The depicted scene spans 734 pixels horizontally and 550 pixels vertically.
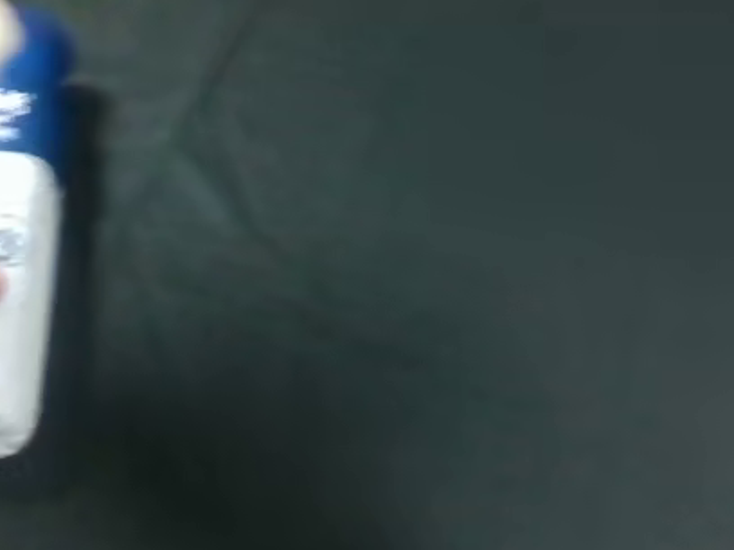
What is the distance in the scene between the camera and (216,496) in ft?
1.18

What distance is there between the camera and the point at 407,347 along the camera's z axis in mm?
385

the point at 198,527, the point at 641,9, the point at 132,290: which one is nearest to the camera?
the point at 198,527

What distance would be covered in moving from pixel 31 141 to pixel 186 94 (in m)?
0.08

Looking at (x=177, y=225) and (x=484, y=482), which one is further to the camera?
(x=177, y=225)

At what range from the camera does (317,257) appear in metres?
0.40

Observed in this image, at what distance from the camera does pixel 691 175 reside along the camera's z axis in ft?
1.38

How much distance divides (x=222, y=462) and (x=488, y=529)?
0.09 m

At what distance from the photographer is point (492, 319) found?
39.0 cm

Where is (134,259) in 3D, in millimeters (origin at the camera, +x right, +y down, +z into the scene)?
(-86, -6, 402)

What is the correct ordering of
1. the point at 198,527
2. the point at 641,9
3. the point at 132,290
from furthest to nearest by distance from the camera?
the point at 641,9, the point at 132,290, the point at 198,527

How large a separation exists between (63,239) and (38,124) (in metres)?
0.04

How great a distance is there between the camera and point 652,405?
0.38m

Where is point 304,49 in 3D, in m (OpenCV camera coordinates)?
(-0.026, -0.094, 0.452)

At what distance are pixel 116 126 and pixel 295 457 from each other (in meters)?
0.16

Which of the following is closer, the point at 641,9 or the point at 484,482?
the point at 484,482

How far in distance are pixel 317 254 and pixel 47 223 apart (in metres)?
0.10

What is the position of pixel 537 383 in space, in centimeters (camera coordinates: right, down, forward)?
(5.8, 3.7, 37.9)

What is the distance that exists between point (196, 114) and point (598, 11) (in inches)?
6.79

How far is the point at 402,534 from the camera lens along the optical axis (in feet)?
1.16

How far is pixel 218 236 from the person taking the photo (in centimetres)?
40.7

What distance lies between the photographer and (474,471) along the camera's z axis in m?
0.36

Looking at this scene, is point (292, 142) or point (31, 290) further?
point (292, 142)
